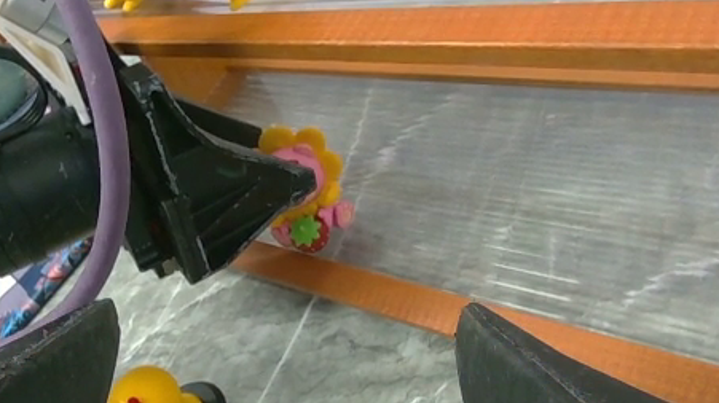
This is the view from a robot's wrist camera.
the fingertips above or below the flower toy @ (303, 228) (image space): below
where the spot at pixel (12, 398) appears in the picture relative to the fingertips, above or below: below
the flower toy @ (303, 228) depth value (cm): 34
